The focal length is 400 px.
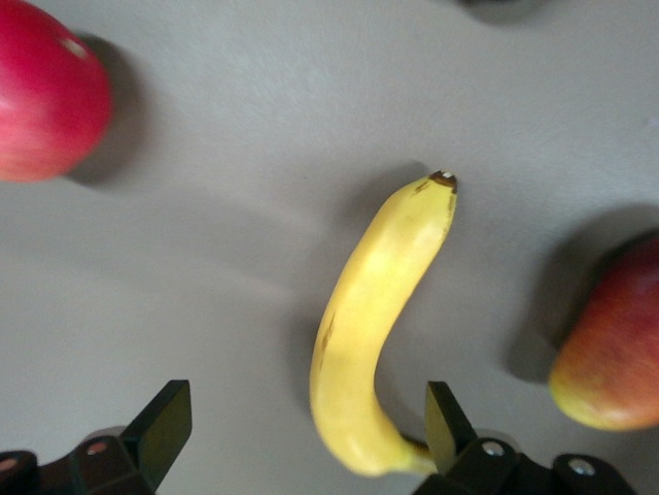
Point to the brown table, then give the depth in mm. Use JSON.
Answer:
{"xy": [258, 135], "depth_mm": 218}

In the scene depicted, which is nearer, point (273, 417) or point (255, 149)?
point (255, 149)

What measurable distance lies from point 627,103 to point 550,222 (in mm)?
69

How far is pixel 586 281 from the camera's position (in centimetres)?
22.8

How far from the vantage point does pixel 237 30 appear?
0.203m

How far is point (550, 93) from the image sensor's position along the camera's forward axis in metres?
0.203

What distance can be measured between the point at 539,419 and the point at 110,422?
0.954ft

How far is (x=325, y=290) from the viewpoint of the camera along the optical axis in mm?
241

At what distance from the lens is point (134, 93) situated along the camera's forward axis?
0.215 m

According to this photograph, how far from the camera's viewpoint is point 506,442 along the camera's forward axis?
10.6 centimetres

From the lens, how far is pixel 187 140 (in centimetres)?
22.1

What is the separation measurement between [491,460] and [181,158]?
8.07 inches

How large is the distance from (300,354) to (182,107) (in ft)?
0.526

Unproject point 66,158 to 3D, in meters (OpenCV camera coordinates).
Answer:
(-0.124, -0.043, 0.183)

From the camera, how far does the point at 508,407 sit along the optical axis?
0.838ft

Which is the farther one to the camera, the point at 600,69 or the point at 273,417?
the point at 273,417

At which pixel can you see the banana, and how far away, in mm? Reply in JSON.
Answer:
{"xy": [373, 330], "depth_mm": 205}

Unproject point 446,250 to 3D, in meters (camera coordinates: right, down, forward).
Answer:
(0.065, -0.001, 0.229)

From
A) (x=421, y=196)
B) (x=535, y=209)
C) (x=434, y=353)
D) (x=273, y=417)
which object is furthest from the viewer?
(x=273, y=417)
